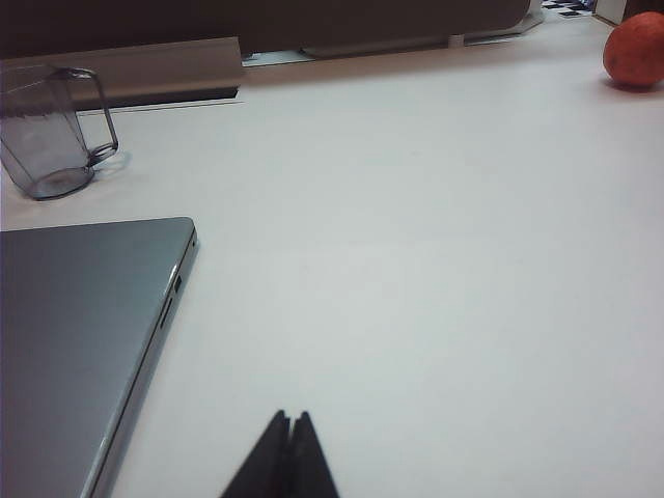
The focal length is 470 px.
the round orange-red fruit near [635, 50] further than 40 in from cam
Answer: no
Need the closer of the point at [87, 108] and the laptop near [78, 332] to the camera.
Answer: laptop near [78, 332]
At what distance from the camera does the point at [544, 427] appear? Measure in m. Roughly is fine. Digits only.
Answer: 0.22
